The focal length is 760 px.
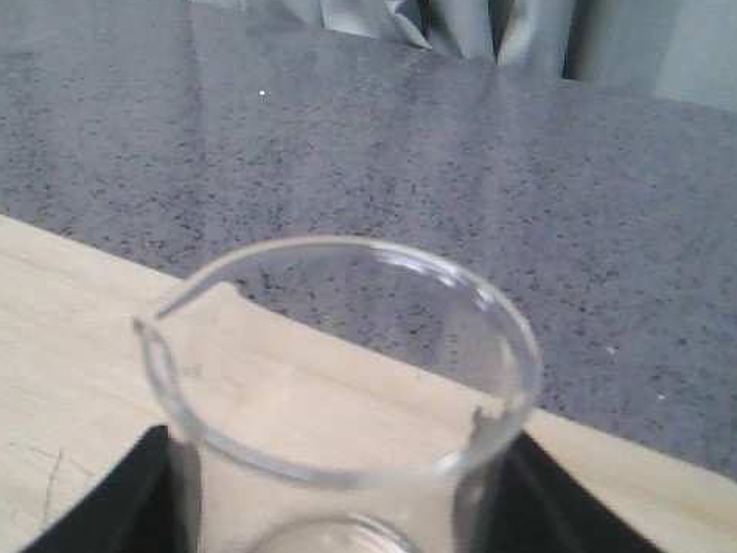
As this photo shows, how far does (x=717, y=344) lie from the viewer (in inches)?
9.25

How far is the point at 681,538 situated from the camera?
147mm

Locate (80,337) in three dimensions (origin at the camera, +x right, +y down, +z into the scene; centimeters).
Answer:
(-7.1, 1.5, 18.4)

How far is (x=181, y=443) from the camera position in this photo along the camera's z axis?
10.2cm

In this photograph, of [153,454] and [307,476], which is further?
[153,454]

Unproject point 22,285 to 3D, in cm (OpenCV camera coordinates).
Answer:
(-9.3, 0.2, 20.2)

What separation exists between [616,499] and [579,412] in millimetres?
50

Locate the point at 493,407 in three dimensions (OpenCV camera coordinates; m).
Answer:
(0.018, 0.019, 0.112)

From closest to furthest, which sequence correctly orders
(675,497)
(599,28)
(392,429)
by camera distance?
(392,429) < (675,497) < (599,28)

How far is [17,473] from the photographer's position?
0.147m

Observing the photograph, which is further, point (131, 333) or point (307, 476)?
point (131, 333)

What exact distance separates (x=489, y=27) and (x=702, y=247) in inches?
9.26

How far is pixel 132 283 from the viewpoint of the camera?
8.12 inches

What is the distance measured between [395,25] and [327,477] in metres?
0.451

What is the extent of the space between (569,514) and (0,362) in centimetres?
13.9

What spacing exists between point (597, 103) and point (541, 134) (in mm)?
65

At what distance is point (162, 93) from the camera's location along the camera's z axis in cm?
38.8

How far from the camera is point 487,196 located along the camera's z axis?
313 mm

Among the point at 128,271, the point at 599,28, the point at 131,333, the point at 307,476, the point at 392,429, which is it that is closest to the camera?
the point at 307,476

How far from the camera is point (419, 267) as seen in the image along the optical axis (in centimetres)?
13.1

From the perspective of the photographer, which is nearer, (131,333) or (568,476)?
(568,476)

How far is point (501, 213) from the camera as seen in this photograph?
300mm

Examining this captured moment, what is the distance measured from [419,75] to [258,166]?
0.161 metres
